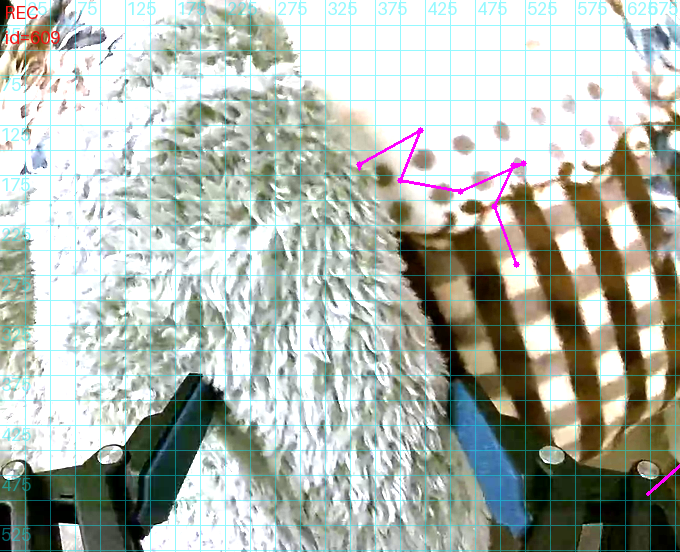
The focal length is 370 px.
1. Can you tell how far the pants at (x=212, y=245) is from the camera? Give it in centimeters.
10.8
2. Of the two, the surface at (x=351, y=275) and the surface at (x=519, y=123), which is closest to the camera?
surface at (x=351, y=275)
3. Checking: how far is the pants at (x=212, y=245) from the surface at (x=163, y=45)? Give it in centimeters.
7.8
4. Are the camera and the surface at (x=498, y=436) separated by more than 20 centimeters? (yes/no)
No.
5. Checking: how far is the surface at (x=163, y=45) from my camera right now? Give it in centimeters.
10.3
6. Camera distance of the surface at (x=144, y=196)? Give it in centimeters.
10.8
